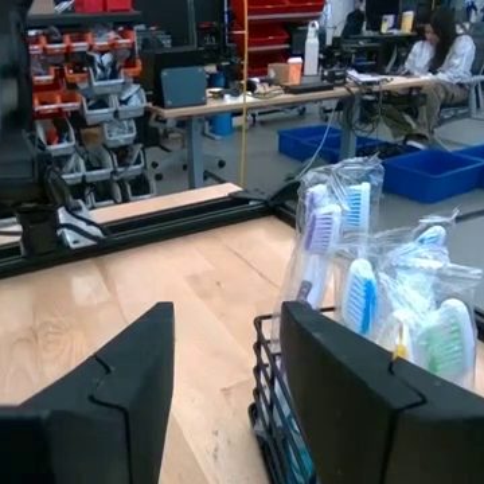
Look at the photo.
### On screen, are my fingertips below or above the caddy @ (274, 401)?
Above

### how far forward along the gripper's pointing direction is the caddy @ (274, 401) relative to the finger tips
Approximately 13.3 centimetres

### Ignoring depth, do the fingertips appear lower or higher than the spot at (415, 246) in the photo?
Lower

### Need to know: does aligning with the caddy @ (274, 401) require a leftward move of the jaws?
No

